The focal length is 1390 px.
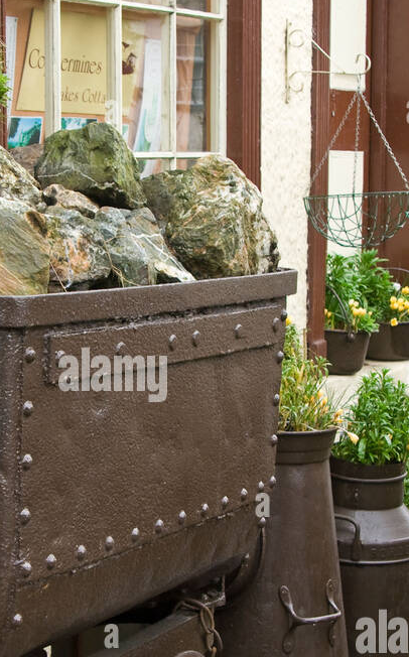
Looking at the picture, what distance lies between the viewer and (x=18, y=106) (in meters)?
4.20

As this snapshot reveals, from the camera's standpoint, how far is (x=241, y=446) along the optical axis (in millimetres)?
3085

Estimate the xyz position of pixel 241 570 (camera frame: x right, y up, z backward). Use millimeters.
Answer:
(98, -638, -3656)

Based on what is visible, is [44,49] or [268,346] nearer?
[268,346]

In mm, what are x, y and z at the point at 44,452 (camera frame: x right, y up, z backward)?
(-281, -219, -2442)

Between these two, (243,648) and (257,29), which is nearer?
(243,648)

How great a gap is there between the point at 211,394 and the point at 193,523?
28cm

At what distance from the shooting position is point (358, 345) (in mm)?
5836

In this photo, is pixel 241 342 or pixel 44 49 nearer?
pixel 241 342

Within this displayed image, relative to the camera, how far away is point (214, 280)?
294 cm

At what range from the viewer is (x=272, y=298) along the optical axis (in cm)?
320

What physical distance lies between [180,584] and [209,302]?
26.5 inches

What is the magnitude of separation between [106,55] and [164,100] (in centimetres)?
38

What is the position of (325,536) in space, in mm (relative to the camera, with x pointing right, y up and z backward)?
(334, -572, -3832)

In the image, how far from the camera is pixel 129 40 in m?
4.74

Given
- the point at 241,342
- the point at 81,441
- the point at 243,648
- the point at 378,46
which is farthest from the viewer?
the point at 378,46

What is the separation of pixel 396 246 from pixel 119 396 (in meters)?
4.27

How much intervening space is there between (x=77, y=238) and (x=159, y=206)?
540mm

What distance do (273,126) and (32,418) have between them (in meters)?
3.17

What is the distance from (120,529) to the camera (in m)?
2.67

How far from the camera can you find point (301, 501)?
380 centimetres

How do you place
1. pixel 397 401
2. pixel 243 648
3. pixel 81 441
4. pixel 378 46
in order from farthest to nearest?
1. pixel 378 46
2. pixel 397 401
3. pixel 243 648
4. pixel 81 441

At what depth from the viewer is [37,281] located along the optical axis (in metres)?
2.57
